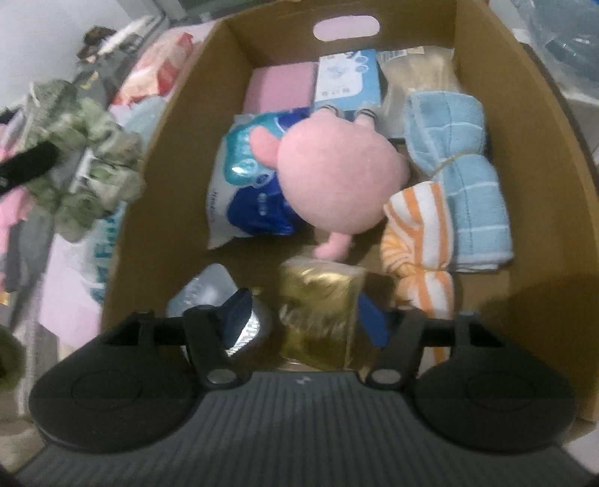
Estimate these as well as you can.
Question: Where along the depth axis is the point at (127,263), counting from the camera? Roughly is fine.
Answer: approximately 166 mm

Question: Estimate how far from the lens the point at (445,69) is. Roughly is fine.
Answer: approximately 226 mm

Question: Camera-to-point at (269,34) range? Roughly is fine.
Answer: approximately 278 mm

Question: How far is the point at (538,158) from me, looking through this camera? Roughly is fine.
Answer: approximately 129 mm

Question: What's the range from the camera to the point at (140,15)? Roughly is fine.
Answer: approximately 1663 mm

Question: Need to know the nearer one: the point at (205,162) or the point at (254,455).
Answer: the point at (254,455)

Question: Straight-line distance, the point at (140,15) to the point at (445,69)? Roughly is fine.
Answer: approximately 2844 mm

